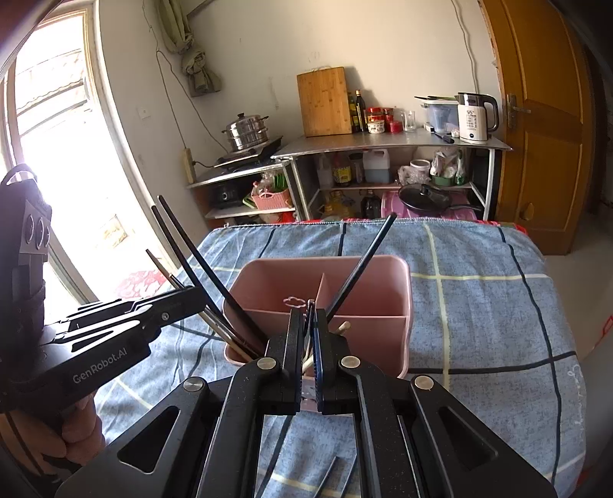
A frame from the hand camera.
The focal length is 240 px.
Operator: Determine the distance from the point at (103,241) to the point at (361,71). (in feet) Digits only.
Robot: 14
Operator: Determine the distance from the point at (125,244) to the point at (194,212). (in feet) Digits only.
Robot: 8
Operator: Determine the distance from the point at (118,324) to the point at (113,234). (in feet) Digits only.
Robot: 14
